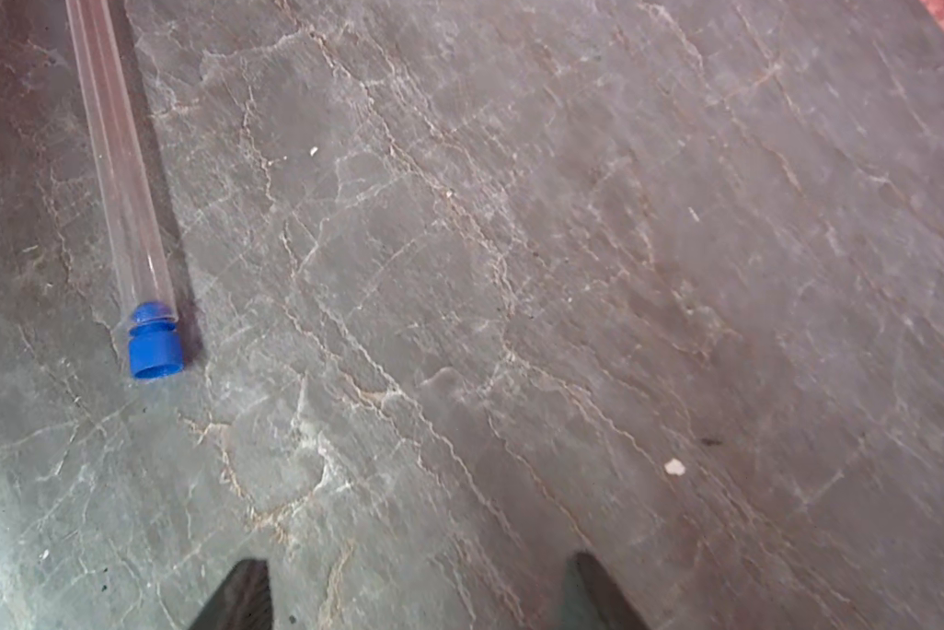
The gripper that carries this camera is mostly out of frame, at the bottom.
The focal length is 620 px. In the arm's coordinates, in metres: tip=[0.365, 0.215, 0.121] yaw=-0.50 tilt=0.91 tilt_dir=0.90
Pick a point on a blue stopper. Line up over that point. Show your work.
Blue stopper: pixel (156, 353)
Spot straight below the gripper: (336, 579)
Offset right in the image: about -0.060 m
Offset up in the image: about 0.057 m
Image right, in the arm's axes = (cos(yaw), sin(yaw)) = (cos(-0.50), sin(-0.50)) = (0.878, -0.479)
Image up, in the arm's axes = (-sin(yaw), cos(yaw)) = (0.479, 0.878)
Move = offset right * image right + offset up * image up = -0.060 * (0.878, -0.479) + 0.057 * (0.479, 0.878) = (-0.025, 0.079) m
Goal = tip + move = (0.365, 0.215) + (-0.025, 0.079) = (0.340, 0.294) m
Distance to move = sqrt((-0.025)^2 + 0.079^2) = 0.083 m
Lined up before moving (within 0.02 m)? 0.083 >= 0.02, so no
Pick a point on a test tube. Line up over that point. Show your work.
Test tube: pixel (132, 226)
Spot straight below the gripper: (336, 579)
Offset right in the image: about -0.076 m
Offset up in the image: about 0.101 m
Image right, in the arm's axes = (cos(yaw), sin(yaw)) = (cos(-0.50), sin(-0.50)) = (0.878, -0.479)
Image up, in the arm's axes = (-sin(yaw), cos(yaw)) = (0.479, 0.878)
Move = offset right * image right + offset up * image up = -0.076 * (0.878, -0.479) + 0.101 * (0.479, 0.878) = (-0.018, 0.125) m
Goal = tip + move = (0.365, 0.215) + (-0.018, 0.125) = (0.347, 0.340) m
Distance to move = sqrt((-0.018)^2 + 0.125^2) = 0.126 m
Lined up before moving (within 0.02 m)? 0.126 >= 0.02, so no
